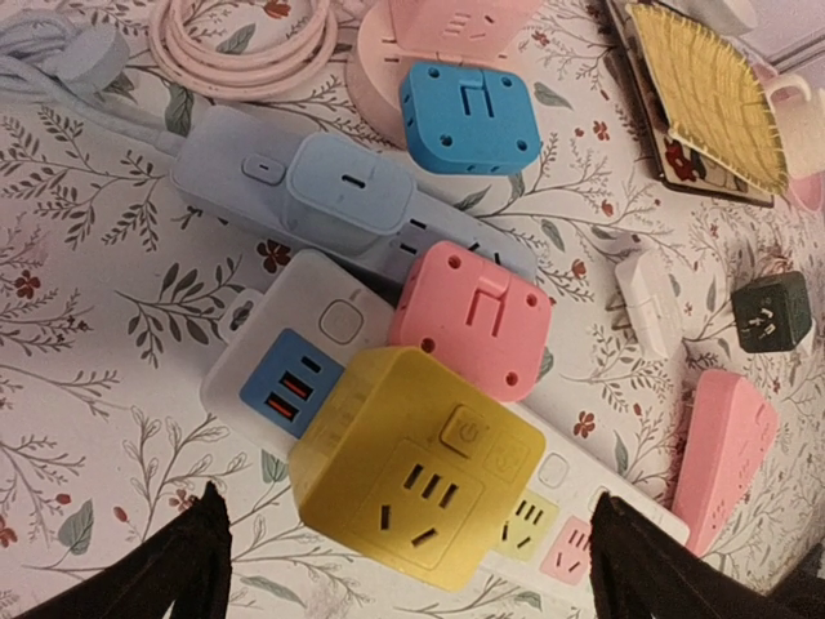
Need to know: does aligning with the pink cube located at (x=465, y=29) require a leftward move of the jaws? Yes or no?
No.
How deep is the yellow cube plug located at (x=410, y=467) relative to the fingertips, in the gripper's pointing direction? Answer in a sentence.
The approach-axis offset between the TCP and the yellow cube plug located at (x=410, y=467) is 2.2 centimetres.
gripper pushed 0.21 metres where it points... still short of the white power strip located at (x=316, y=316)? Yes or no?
No.
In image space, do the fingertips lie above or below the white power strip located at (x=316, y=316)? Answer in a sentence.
The fingertips appear below the white power strip located at (x=316, y=316) in the picture.
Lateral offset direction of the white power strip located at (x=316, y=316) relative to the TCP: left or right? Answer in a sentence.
For alignment with the white power strip located at (x=316, y=316), the direction of travel is left.
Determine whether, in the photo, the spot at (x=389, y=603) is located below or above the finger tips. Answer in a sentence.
The spot at (x=389, y=603) appears below the finger tips in the photo.
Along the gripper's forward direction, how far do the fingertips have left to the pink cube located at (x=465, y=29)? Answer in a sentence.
Along the tool axis, the pink cube located at (x=465, y=29) sits beyond the tool tip by 16.2 centimetres.
